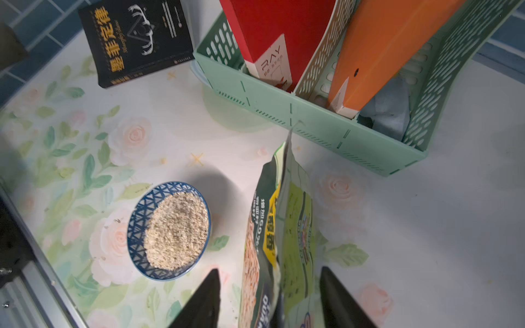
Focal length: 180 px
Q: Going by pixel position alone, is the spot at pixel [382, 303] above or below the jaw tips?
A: below
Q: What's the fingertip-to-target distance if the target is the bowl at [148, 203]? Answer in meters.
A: 0.247
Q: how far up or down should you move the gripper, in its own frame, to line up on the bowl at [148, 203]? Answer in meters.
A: 0.075 down
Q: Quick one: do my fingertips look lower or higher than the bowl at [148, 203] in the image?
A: lower
